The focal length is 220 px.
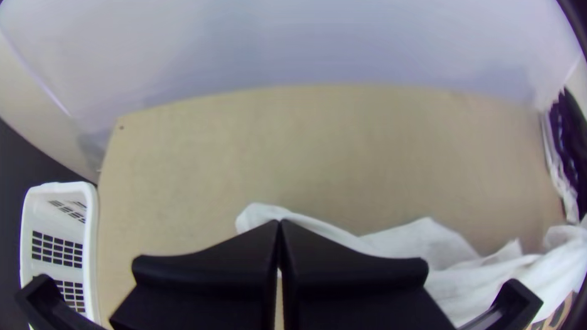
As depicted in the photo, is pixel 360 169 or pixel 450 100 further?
pixel 450 100

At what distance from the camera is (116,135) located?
10.46 inches

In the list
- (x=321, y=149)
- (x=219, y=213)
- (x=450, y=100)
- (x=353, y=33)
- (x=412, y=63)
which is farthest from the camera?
(x=412, y=63)

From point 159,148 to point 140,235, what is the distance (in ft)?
0.388

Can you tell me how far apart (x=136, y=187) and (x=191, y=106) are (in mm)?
137

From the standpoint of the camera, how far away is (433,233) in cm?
18.9

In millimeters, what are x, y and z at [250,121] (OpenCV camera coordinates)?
(-53, -54, 261)

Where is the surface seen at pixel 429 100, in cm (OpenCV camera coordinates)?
(21.0, -10.0, 27.6)

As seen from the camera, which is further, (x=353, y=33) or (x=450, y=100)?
(x=353, y=33)

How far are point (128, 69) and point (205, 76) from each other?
17.8cm

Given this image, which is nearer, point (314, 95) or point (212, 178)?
point (212, 178)

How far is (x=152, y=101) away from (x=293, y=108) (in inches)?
14.50

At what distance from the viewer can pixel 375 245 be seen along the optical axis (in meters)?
0.189

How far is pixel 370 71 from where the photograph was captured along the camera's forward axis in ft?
1.335

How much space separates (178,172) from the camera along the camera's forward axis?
234 millimetres

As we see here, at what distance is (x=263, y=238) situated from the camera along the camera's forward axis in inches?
2.87

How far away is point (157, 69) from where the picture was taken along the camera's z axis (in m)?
0.343

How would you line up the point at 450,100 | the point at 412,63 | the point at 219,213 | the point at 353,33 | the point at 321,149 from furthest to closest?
the point at 412,63 > the point at 353,33 > the point at 450,100 > the point at 321,149 > the point at 219,213

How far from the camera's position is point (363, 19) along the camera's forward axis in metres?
0.298

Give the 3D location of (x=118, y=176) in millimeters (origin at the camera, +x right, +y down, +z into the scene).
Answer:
(-248, 15, 234)

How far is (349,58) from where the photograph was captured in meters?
0.378

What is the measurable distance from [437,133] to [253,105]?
0.255 m

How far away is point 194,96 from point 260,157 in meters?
0.299
